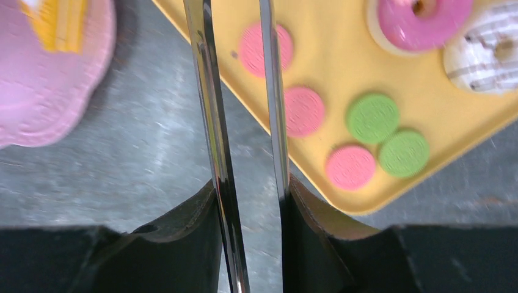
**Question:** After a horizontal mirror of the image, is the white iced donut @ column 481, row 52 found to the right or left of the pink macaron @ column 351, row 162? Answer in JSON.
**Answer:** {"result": "left"}

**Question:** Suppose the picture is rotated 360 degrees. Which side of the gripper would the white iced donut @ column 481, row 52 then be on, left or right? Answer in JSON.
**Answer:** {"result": "right"}

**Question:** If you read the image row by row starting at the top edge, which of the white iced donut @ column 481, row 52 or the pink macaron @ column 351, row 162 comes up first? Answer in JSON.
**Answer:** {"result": "the white iced donut"}

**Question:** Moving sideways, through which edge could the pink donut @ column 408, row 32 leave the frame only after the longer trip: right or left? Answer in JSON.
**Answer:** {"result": "left"}

